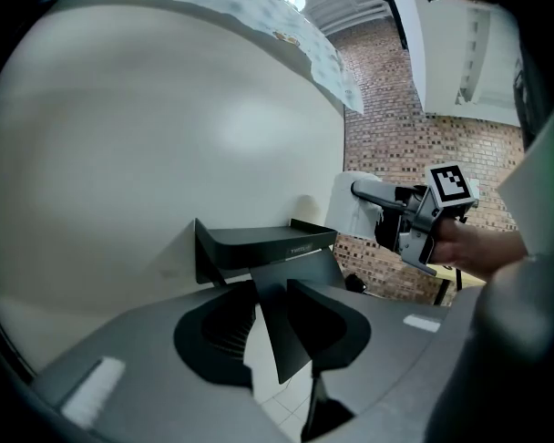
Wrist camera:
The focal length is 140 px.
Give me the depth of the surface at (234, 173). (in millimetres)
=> About 188 millimetres
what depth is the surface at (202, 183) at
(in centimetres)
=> About 16.3 centimetres
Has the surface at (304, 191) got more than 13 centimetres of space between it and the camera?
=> Yes
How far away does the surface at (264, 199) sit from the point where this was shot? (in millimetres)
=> About 231 millimetres
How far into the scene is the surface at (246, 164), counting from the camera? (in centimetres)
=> About 19.7 centimetres
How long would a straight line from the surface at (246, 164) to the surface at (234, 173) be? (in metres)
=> About 0.025 metres
